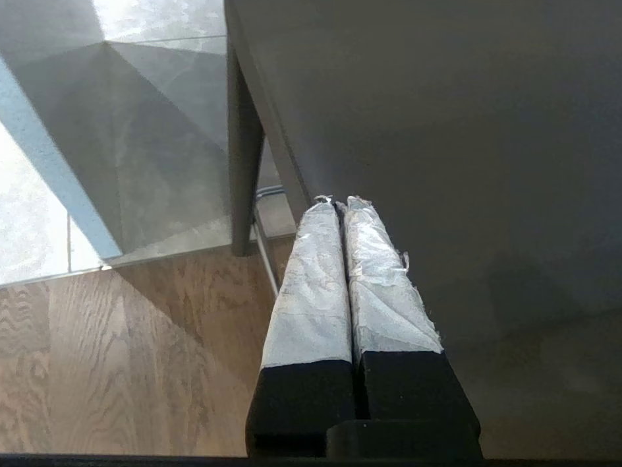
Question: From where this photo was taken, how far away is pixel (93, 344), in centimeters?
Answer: Pixel (93, 344) sits about 76.9 centimeters away.

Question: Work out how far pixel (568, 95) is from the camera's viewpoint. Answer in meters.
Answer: About 0.371 meters from the camera.

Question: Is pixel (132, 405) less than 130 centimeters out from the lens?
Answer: Yes

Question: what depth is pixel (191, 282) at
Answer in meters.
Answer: Around 0.852 meters.

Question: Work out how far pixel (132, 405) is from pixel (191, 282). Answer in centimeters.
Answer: They're about 24.5 centimeters apart.

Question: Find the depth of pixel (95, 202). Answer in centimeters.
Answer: Its depth is about 70.6 centimeters.

